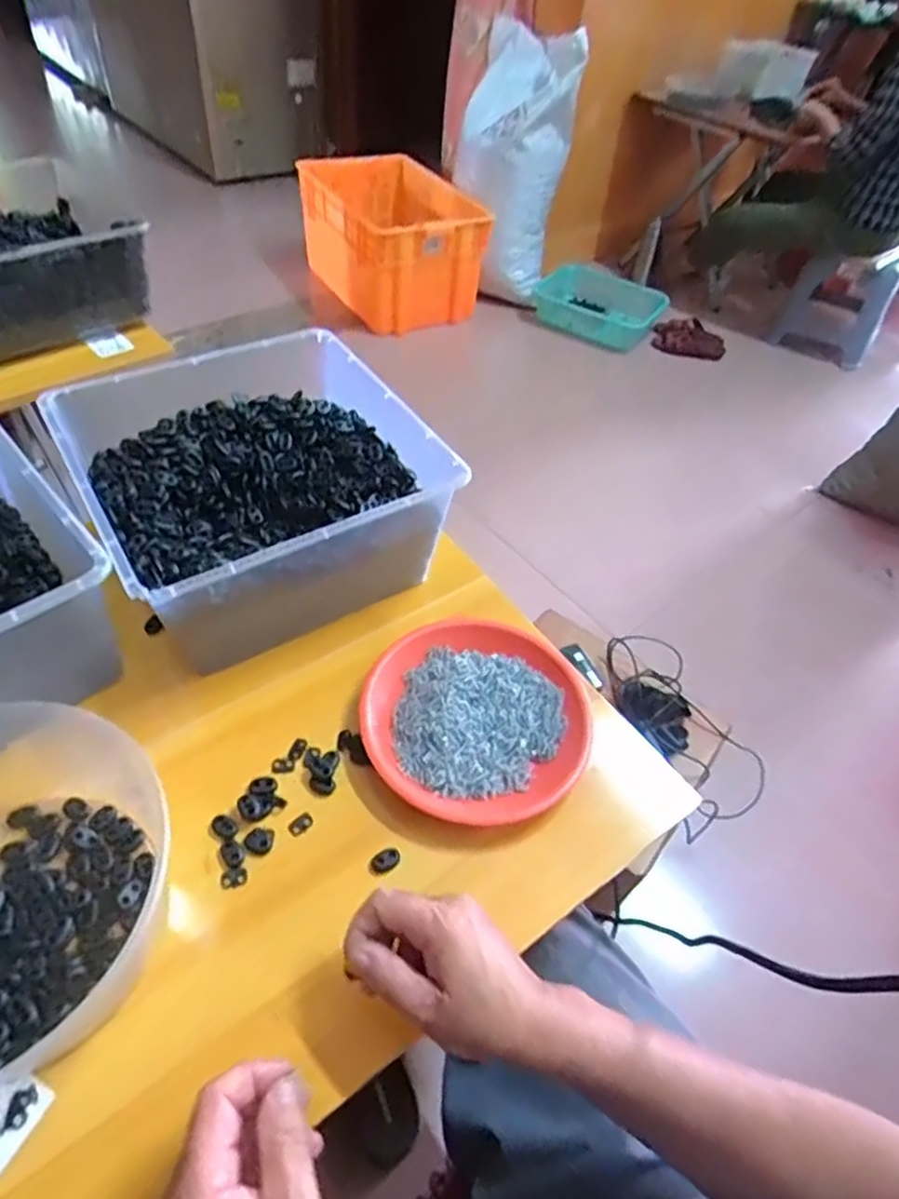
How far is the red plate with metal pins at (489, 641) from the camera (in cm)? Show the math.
Endpoints: (358, 724), (591, 724)
Actual size ≈ 20.0 cm
Size in the image = 591 − 358 = 233 px
Focal length ≈ 660 px
Depth = focal length × actual size / size in the image = 660 × 20.0 / 233 = 56.7 cm
